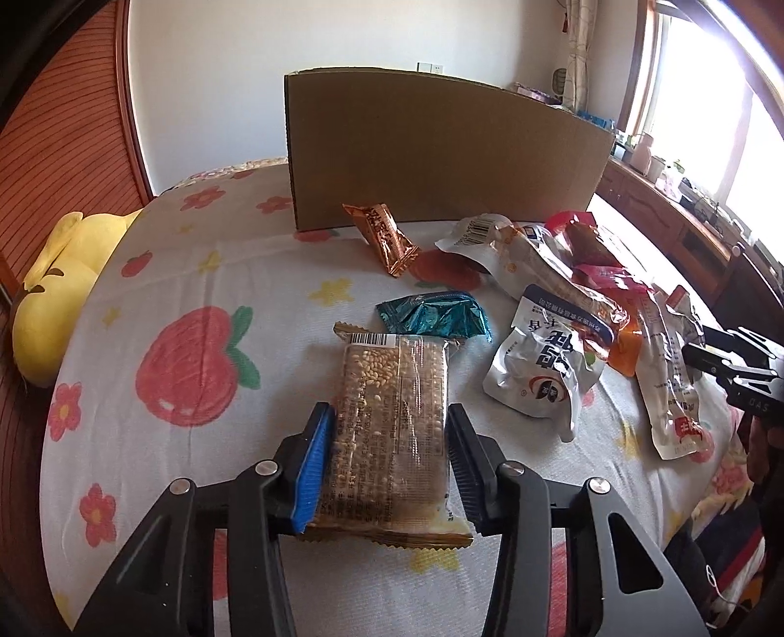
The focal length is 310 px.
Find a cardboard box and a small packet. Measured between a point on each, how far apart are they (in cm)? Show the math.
Cardboard box: pixel (423, 144), depth ≈ 16.6 cm
Small packet: pixel (450, 315), depth ≈ 15.1 cm
Difference in the image plane ≈ 11.0 cm
Depth difference = 16.6 − 15.1 = 1.5 cm
Total distance = √(difference in the image plane² + depth difference²) = √(11.0² + 1.5²) = 11.1 cm
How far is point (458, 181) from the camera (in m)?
0.20
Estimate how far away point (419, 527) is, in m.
0.08
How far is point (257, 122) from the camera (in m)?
1.08
